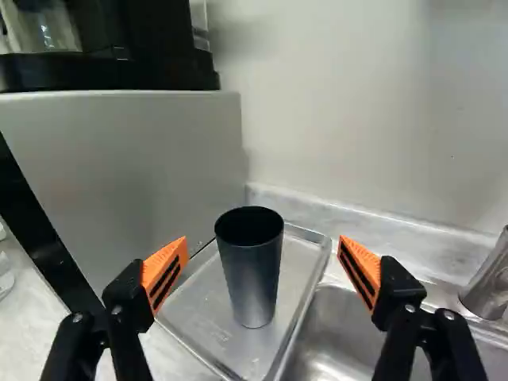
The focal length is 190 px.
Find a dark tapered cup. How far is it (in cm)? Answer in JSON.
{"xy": [252, 270], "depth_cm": 22.3}
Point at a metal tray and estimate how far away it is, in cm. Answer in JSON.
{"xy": [194, 337], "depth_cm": 27.5}
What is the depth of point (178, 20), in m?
0.279
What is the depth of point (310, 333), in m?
0.386
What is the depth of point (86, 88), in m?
0.205
